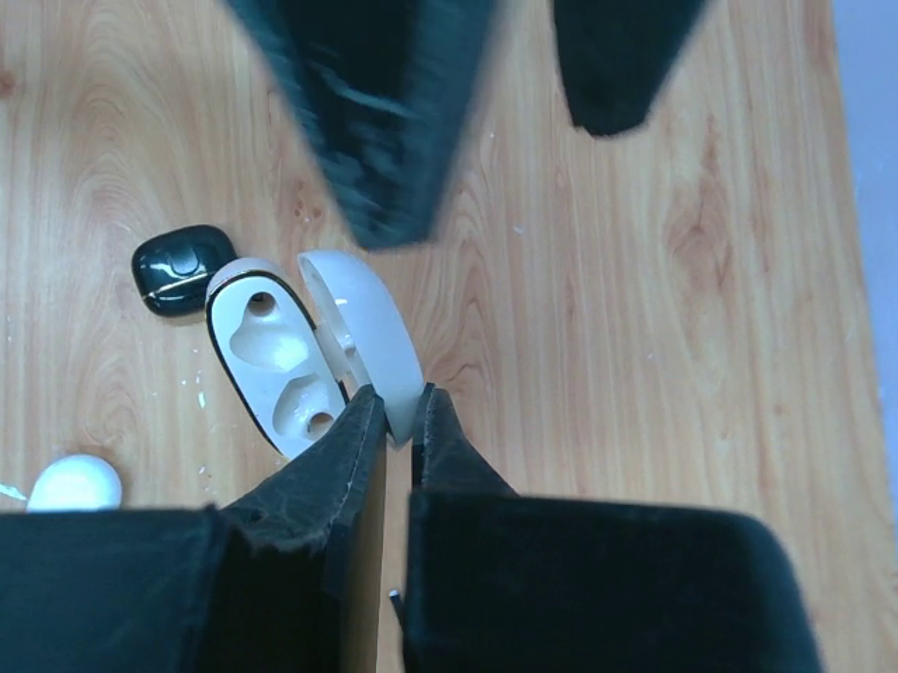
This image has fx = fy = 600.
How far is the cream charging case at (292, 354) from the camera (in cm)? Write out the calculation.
True size ≈ 4.3 cm
Edges: (221, 364), (408, 339)
Size in pixels = √((408 - 221)² + (364 - 339)²) = 189 px
Depth = focal length × true size / size in pixels = 600 × 4.3 / 189 = 13.7 cm
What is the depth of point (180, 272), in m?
0.31
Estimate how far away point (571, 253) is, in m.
0.40
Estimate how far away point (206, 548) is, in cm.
3.6
